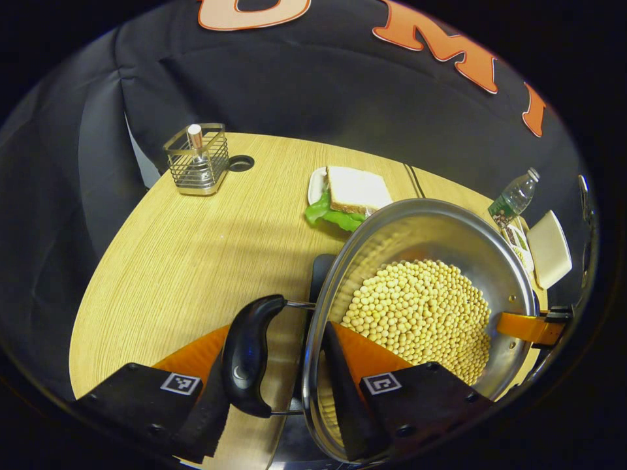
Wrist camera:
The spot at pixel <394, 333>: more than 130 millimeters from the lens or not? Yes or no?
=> yes
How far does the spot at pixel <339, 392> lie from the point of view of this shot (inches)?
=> roughly 2.7 inches
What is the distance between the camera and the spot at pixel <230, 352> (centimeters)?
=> roughly 8.8 centimeters
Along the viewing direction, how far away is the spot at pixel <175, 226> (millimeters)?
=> roughly 265 millimeters
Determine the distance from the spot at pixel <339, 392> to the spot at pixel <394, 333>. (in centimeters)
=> roughly 11.5 centimeters
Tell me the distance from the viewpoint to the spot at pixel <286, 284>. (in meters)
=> roughly 0.247 meters
